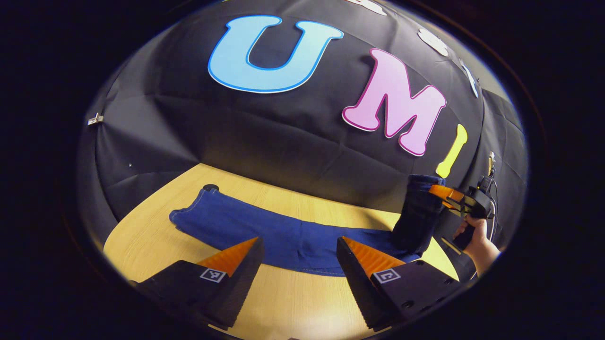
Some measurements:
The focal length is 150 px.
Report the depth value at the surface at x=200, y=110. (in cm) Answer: 33.7 cm
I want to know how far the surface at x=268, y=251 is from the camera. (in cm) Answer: 28.5 cm
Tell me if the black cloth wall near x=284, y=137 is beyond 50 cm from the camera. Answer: No
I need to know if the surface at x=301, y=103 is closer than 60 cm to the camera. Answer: Yes
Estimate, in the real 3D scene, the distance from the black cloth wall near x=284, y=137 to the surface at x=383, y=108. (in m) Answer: 0.287 m
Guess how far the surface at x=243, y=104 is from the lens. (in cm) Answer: 33.1 cm
